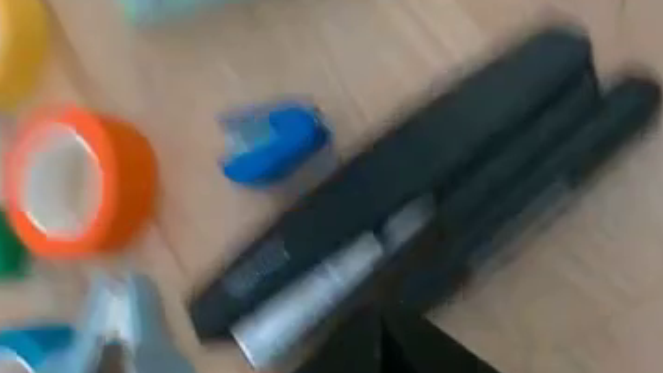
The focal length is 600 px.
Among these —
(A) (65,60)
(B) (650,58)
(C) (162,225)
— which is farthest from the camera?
(A) (65,60)

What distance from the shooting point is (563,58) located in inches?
6.18

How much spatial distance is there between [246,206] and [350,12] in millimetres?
80

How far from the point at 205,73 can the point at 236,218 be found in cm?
5.9

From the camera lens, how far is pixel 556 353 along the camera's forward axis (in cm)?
18.0

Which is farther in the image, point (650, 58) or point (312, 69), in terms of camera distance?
point (312, 69)

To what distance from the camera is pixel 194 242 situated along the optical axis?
23.5 cm

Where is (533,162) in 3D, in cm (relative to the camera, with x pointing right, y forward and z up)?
(5.1, 15.4, 0.6)

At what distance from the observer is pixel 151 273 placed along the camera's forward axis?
243 millimetres

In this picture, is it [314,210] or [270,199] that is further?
[270,199]

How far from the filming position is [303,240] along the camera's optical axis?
18.1 centimetres

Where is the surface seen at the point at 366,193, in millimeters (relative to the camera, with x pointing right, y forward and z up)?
(10, 174, -2)

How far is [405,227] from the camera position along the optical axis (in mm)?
170

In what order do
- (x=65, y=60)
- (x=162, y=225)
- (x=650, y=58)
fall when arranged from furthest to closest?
(x=65, y=60)
(x=162, y=225)
(x=650, y=58)

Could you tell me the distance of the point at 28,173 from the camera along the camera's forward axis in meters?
0.242

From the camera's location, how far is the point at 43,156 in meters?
0.241

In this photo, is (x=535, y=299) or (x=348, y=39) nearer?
(x=535, y=299)

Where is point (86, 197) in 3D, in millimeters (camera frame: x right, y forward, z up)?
(-95, 229, -4)

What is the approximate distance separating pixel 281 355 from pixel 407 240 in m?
0.057

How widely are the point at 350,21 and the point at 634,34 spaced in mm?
90

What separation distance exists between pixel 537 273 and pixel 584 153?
0.158ft

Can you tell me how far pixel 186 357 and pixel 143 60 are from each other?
0.404 ft

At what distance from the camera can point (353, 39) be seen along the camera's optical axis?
0.701 ft
